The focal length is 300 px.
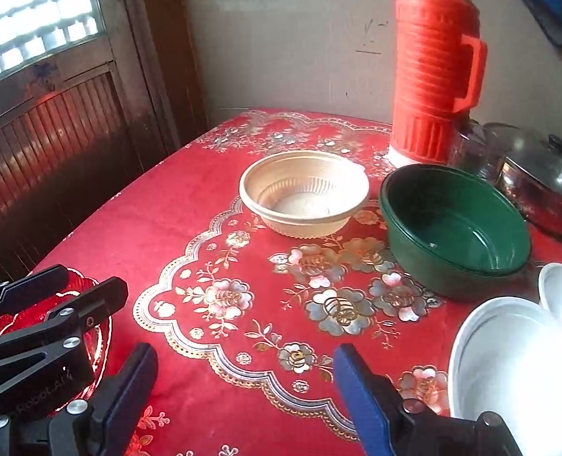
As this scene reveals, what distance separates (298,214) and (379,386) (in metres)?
0.285

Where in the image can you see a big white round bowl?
(519, 385)

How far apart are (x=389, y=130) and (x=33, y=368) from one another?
64.1 centimetres

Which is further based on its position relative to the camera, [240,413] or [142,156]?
[142,156]

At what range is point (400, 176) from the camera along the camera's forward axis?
0.313 meters

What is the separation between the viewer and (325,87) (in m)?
0.622

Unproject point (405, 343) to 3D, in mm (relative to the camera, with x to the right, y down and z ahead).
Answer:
(109, 94, 224)

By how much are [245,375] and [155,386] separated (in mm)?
77

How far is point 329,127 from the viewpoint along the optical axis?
1.908ft

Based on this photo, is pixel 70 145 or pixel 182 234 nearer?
pixel 182 234

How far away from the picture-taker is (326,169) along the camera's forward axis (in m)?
0.382

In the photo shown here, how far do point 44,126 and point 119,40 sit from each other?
0.273 m

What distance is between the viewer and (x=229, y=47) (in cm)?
65.1

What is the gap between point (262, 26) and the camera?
579 millimetres

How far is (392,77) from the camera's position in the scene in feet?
1.753

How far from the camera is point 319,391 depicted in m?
0.198

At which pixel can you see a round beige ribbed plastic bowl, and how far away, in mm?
(304,200), 382 mm

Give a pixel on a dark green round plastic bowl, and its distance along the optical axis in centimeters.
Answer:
[456,226], 33.0 centimeters

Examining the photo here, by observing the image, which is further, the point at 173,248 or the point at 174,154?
the point at 174,154

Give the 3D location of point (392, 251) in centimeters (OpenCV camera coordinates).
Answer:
(11.4, 2.2, 28.9)
